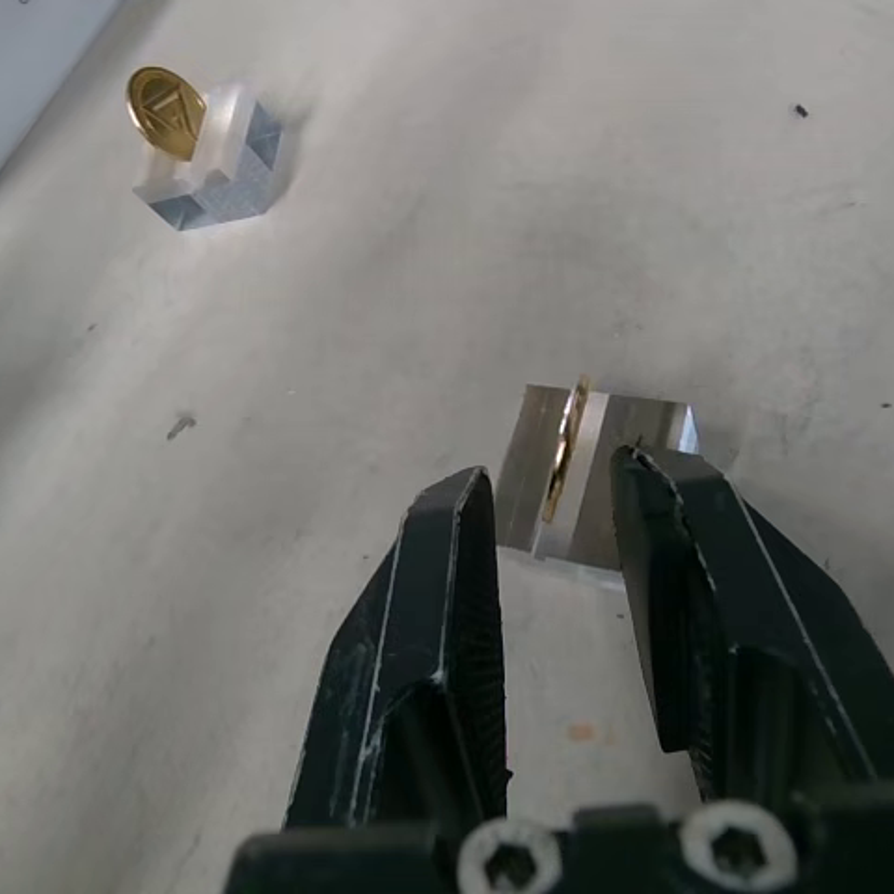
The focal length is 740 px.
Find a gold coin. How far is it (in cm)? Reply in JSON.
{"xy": [164, 103], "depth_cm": 18.7}
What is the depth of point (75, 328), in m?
0.20
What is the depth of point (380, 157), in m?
0.19
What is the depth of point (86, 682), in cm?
15.1
